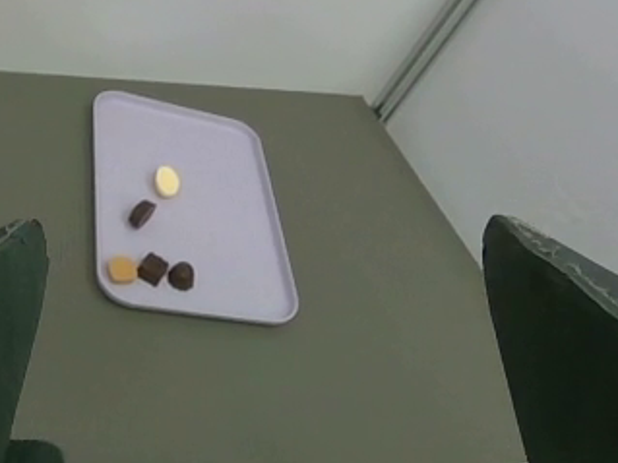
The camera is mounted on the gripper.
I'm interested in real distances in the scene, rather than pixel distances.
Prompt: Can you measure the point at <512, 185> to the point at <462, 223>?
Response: 0.107 m

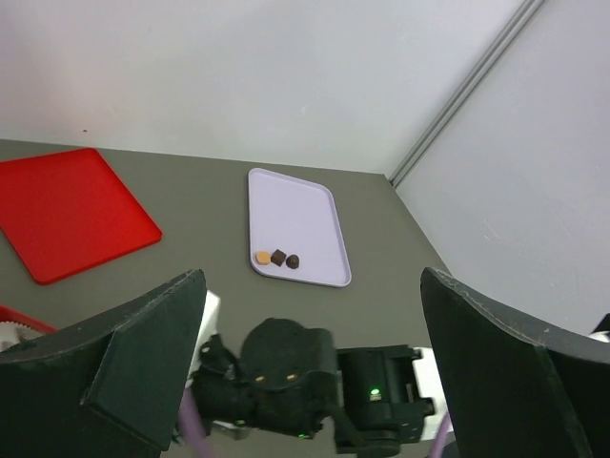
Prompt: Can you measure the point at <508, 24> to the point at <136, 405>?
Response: 1.081 m

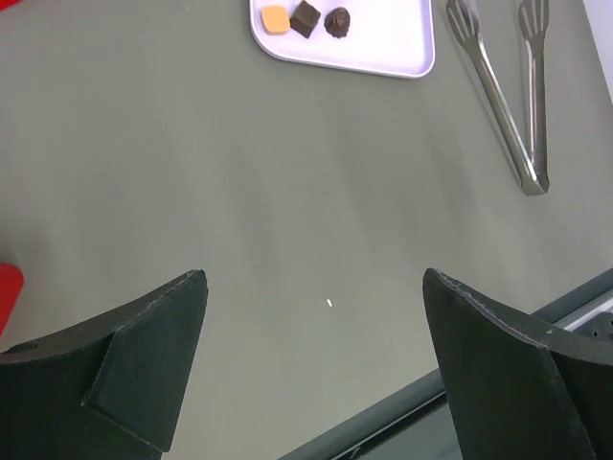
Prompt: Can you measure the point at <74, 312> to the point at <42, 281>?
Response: 0.034 m

